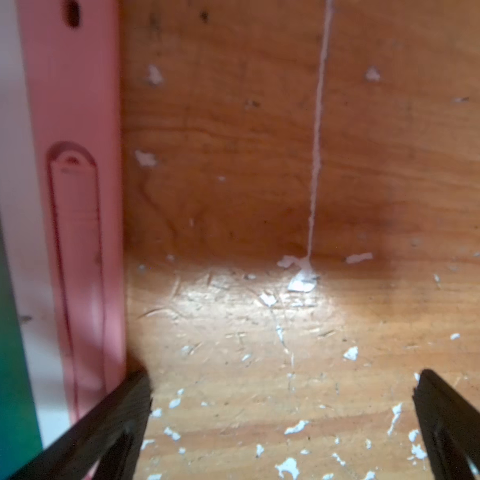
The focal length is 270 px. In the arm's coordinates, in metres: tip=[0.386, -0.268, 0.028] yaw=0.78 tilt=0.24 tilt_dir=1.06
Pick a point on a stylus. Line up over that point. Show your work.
Stylus: pixel (78, 270)
Going straight down, the gripper lands at: (275, 365)
Offset right in the image ≈ -0.054 m
Offset up in the image ≈ 0.046 m
Image right, in the arm's axes = (cos(yaw), sin(yaw)) = (cos(0.78), sin(0.78)) = (0.711, 0.703)
Image up, in the arm's axes = (-sin(yaw), cos(yaw)) = (-0.703, 0.711)
Move = offset right · image right + offset up · image up = -0.054 · (0.711, 0.703) + 0.046 · (-0.703, 0.711) = (-0.071, -0.005) m
Goal = tip + move = (0.386, -0.268) + (-0.071, -0.005) = (0.315, -0.273) m
Length of the move = √((-0.071)² + (-0.005)²) = 0.071 m
Already lined up (within 0.02 m)? 0.071 ≥ 0.02, so no
